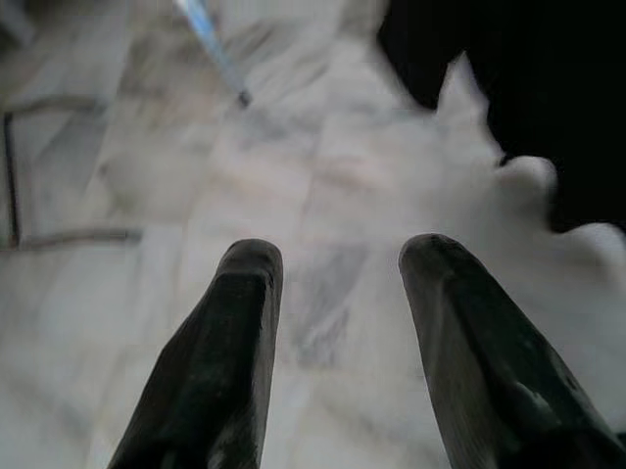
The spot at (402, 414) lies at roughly 681 millimeters from the camera.
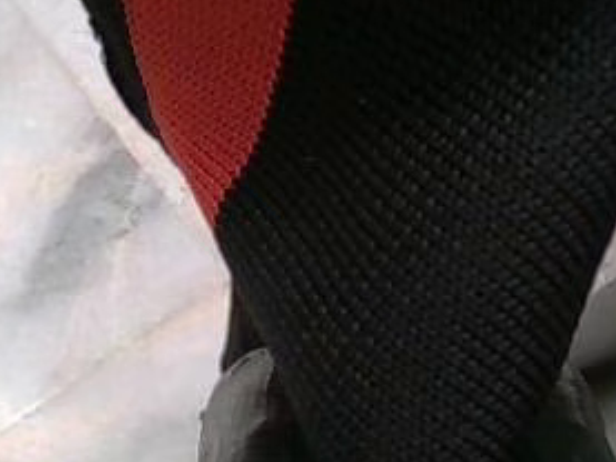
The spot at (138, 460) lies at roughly 807 millimeters from the camera.
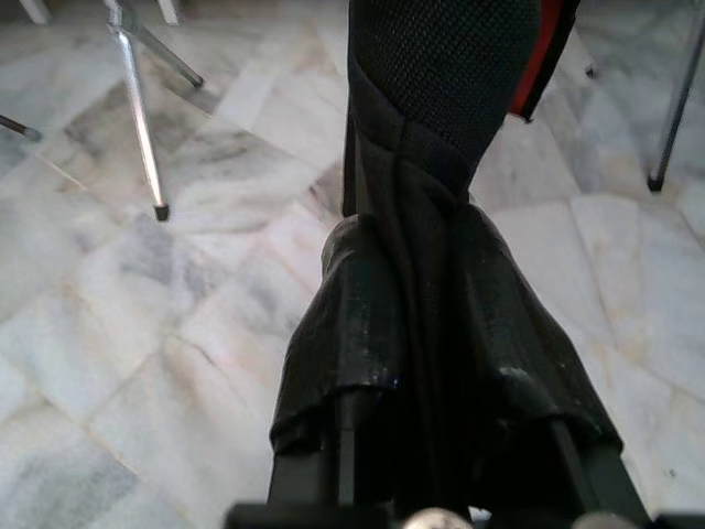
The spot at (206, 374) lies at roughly 792 millimeters from the camera.
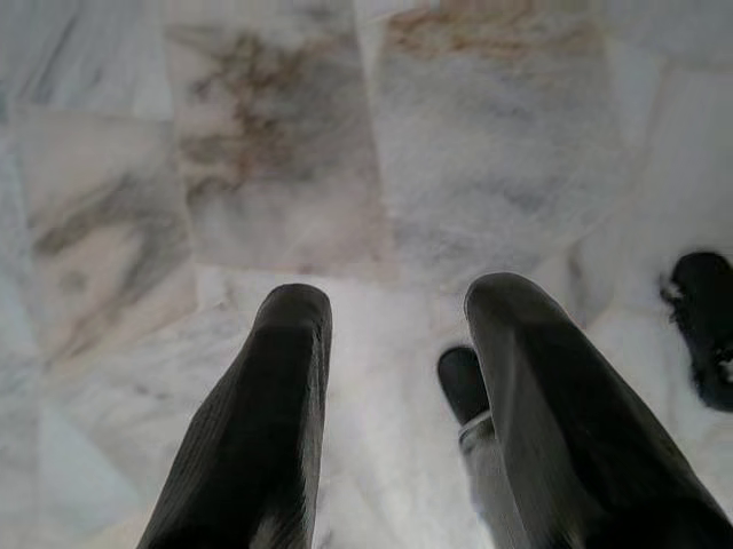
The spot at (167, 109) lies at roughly 758 millimeters from the camera.
